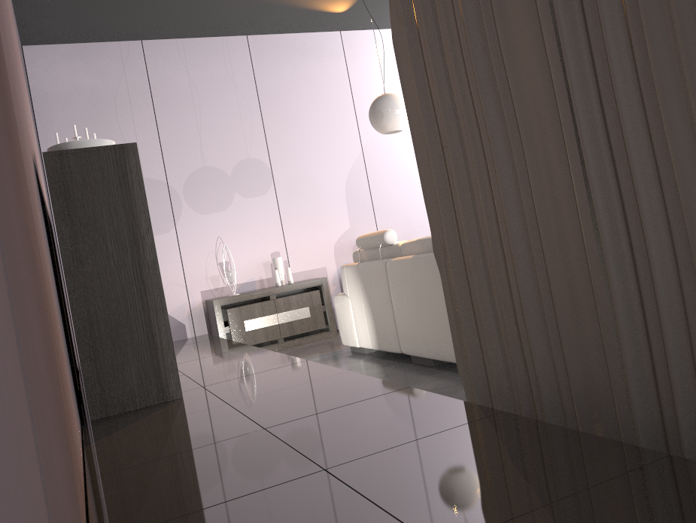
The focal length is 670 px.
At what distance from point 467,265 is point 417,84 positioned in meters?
0.59

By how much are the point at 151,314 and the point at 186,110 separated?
3860mm

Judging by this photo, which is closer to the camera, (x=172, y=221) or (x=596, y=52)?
(x=596, y=52)

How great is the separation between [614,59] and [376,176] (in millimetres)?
5535

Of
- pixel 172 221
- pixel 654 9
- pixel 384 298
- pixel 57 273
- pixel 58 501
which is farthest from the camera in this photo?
pixel 172 221

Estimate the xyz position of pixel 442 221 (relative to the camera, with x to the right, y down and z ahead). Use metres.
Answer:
(0.30, -0.12, 2.09)

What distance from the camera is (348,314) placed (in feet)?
16.1

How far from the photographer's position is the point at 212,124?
6261mm

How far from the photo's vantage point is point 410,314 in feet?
13.1

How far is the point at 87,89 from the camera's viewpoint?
5.85 metres

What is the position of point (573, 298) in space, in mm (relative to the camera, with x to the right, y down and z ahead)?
(551, 89, 1629)

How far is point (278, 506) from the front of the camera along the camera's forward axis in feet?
4.45

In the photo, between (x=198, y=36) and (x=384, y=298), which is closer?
(x=384, y=298)

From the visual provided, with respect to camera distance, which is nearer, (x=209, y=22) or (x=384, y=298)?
(x=384, y=298)

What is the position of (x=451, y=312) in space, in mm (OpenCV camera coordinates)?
(333, 164, 2159)

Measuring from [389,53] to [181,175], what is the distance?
2.59 m

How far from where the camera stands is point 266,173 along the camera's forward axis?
6439mm

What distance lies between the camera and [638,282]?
1.45 meters

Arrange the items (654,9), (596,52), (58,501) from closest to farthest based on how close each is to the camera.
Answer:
1. (58,501)
2. (654,9)
3. (596,52)

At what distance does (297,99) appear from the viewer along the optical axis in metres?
6.60

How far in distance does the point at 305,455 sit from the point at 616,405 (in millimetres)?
745

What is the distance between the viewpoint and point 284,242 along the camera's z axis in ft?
21.3

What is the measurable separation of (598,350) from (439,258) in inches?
26.6
